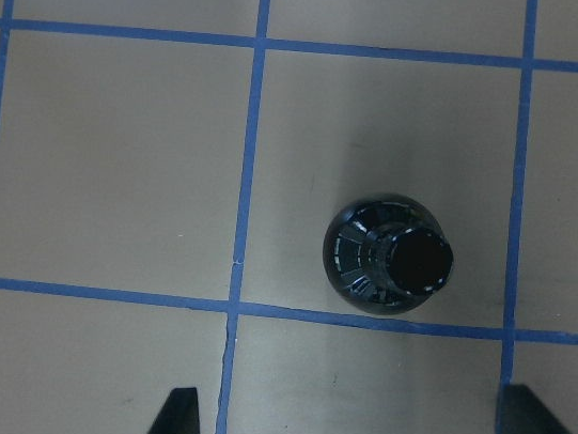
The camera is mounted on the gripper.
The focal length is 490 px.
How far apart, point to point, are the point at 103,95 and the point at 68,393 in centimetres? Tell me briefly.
Straight line: 26.9 cm.

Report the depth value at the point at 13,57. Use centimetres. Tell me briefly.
I'd estimate 46.4 cm.

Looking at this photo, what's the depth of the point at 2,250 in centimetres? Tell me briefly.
45.6 cm or so.

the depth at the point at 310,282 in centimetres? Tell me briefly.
Estimated at 43.7 cm.

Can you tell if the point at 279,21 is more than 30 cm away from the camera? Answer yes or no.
yes

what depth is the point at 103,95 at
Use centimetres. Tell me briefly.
Close to 45.7 cm.

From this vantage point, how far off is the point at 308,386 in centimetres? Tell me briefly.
Roughly 43.3 cm.

